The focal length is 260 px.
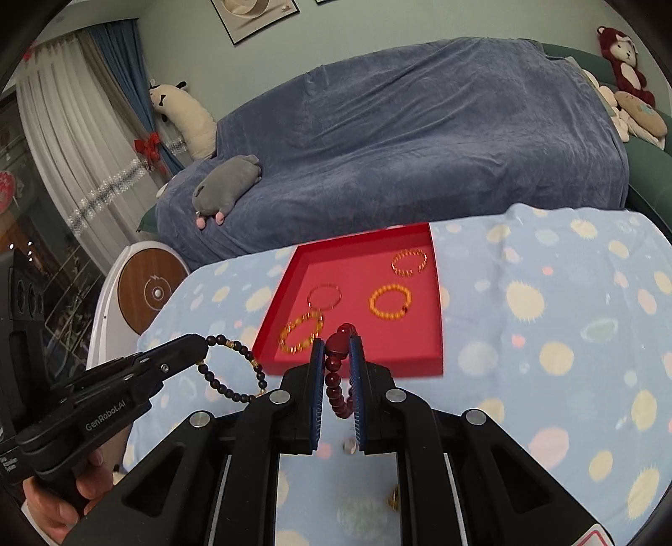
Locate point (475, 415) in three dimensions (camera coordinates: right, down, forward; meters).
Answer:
(0.040, 0.038, 0.061)

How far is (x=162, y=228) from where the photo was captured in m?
1.15

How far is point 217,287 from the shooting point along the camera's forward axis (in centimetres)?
59.2

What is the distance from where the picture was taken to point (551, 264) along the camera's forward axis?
0.30 meters

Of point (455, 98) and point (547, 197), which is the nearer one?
point (547, 197)

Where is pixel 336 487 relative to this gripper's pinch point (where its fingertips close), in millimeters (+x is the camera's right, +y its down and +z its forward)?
(-2, 177, 82)

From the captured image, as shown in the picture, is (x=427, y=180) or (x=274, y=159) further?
(x=274, y=159)

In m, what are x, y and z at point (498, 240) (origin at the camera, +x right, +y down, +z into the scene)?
(0.265, -0.070, 0.367)

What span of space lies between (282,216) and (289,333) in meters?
0.71

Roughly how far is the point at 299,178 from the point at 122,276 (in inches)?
36.95

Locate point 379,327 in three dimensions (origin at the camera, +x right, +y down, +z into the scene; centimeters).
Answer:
(5.7, 6.1, 34.6)

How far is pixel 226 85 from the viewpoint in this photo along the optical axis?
4.172ft

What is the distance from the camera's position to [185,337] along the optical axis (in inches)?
5.93

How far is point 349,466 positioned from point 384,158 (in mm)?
984

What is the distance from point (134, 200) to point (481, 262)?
5.914ft

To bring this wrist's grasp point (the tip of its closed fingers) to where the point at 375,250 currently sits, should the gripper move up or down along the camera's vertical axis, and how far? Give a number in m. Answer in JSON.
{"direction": "up", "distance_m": 0.093}

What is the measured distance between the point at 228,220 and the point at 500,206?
1.13 m

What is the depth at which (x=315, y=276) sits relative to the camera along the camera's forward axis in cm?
47.6

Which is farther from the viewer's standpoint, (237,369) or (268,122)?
(268,122)

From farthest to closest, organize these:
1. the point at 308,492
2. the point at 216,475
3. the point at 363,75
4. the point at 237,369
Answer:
the point at 363,75, the point at 237,369, the point at 308,492, the point at 216,475

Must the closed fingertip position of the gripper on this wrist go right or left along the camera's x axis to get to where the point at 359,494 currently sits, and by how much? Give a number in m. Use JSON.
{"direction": "right", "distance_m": 0.021}

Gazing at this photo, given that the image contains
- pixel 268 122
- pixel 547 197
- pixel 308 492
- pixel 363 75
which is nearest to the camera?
pixel 308 492

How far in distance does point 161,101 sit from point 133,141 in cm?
37.4

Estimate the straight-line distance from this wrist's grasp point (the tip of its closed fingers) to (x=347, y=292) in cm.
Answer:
29.1

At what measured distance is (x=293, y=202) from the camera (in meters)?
0.98

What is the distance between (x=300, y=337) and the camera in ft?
1.26

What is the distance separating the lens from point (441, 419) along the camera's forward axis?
6.6 cm
